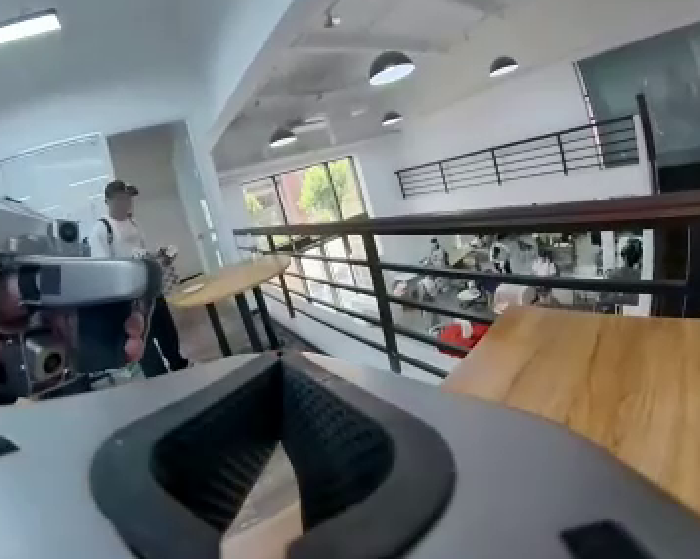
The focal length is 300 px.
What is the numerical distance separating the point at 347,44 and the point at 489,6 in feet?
7.936

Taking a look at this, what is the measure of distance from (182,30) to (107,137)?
1.325 meters

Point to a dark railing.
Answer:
[540, 218]

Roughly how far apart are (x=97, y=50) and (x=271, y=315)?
2.981 metres

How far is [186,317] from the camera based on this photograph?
10.317 feet

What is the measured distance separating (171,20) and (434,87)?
491.7cm

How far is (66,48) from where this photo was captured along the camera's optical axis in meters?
1.322

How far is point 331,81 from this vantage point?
4485mm

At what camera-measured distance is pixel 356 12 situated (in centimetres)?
279.1

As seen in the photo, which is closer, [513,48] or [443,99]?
[513,48]

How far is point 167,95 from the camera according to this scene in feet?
6.560

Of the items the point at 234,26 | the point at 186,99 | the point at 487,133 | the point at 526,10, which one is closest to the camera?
the point at 234,26

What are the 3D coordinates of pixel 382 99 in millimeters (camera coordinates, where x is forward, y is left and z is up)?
(5380, -796, 3552)

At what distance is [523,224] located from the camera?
78.5cm

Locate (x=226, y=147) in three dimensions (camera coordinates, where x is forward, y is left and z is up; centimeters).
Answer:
(427.8, 200.2, 216.7)

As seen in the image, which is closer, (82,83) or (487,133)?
(82,83)

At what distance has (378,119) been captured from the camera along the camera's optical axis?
563.7cm

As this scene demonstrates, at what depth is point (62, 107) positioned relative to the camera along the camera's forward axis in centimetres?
147.7
